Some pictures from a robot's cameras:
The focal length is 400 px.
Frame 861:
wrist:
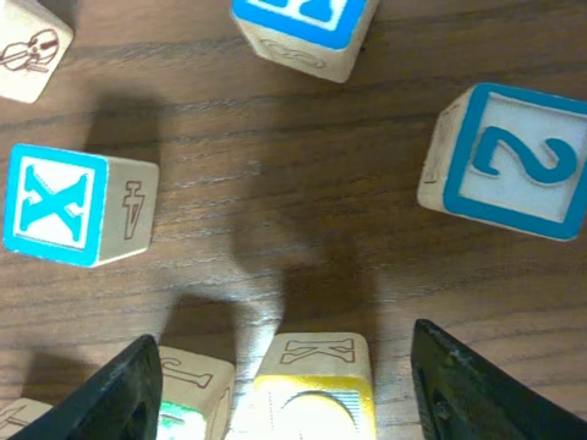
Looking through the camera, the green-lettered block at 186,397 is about 109 millimeters away.
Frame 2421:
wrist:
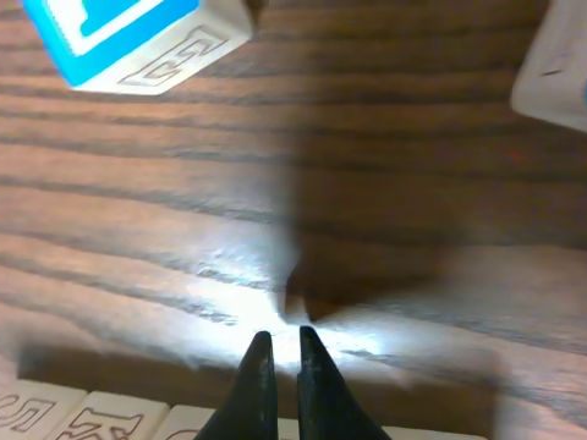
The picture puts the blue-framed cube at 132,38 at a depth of 65 millimeters.
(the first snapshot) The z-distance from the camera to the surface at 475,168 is 92 millimeters.
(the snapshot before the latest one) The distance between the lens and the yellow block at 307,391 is 102 millimeters.
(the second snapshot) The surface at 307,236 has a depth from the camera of 100 millimeters.
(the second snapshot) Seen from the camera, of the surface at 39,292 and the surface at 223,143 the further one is the surface at 39,292.
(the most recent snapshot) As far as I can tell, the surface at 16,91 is 105 millimeters from the camera.
